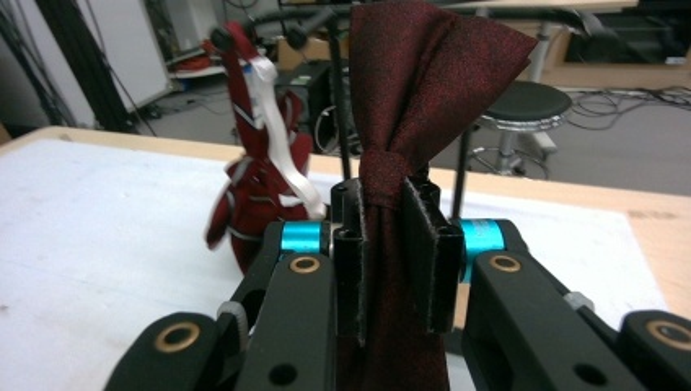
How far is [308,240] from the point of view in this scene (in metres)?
0.082

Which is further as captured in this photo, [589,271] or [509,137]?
[509,137]

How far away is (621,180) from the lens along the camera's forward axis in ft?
4.688

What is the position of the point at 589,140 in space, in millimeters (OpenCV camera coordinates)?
(1168, -258, 1689)

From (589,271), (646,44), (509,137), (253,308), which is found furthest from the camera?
(646,44)

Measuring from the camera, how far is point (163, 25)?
2.655m

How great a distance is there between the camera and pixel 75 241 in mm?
349

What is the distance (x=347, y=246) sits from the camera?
2.94 inches

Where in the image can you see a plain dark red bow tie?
(408, 98)

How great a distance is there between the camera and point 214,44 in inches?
7.74

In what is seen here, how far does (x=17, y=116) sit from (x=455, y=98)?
2.587 m

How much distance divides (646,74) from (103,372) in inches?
106.81

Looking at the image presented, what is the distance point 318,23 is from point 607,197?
1.168 feet

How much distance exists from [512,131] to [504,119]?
4.2 centimetres

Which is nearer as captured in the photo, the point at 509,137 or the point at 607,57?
the point at 509,137

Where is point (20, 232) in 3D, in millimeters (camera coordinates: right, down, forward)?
(-341, 39, 368)

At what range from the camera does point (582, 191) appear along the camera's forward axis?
0.386 metres

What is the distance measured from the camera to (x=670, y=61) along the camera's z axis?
1.950m
